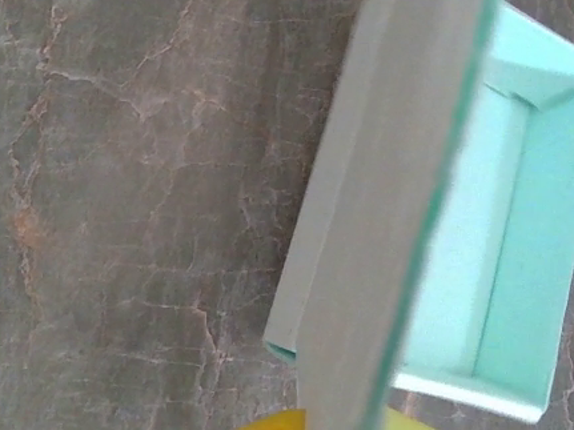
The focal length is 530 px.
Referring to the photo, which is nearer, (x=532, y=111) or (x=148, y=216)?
(x=148, y=216)

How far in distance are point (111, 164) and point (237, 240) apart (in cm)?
5.9

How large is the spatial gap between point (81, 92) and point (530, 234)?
201 mm

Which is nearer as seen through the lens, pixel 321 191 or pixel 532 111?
pixel 321 191

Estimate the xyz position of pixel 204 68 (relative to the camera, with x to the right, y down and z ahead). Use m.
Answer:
(-0.035, -0.062, 0.223)

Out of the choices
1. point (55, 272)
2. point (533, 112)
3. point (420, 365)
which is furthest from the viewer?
point (533, 112)

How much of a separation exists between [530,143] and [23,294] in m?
0.231

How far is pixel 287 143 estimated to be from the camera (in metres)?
0.227

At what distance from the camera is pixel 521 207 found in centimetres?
24.0

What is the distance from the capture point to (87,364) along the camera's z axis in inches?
7.96

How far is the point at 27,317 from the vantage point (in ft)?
0.655

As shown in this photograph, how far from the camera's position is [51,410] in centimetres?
19.8

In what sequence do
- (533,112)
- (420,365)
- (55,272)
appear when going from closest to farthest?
(55,272)
(420,365)
(533,112)

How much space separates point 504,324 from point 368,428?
182mm

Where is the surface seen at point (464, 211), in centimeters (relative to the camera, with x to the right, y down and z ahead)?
(8.2, -0.2, 24.0)

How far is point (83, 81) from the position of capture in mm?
212

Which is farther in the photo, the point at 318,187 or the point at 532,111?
the point at 532,111

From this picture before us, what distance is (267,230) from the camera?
0.222 m

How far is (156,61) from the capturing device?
0.219 m

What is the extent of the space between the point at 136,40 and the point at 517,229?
7.35 inches

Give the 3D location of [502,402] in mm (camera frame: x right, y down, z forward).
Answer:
(87, 75, 205)

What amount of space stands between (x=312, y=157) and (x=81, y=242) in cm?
10.0

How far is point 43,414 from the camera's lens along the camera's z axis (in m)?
0.197
